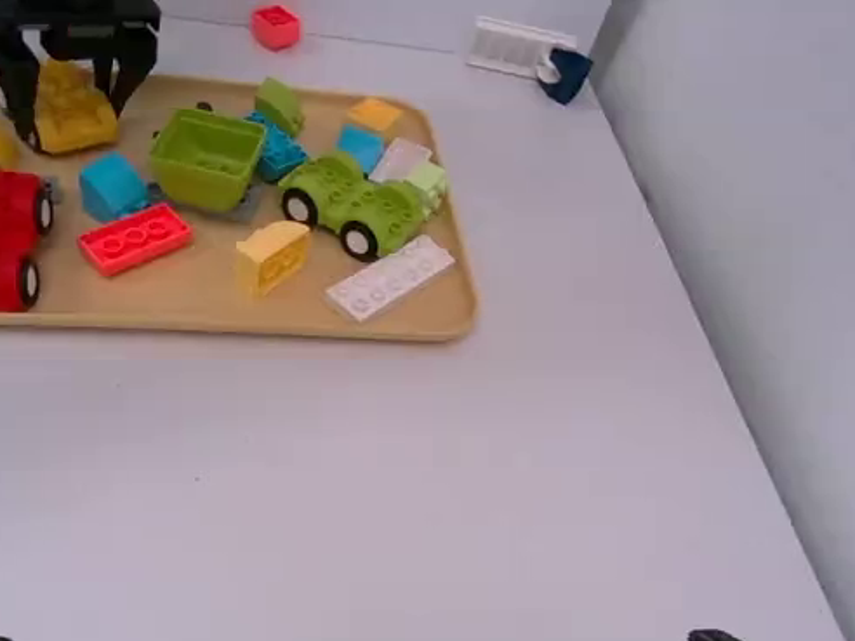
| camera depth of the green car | 46.6 cm |
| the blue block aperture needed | 3.8 cm |
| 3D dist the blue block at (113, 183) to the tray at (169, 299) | 8.7 cm |
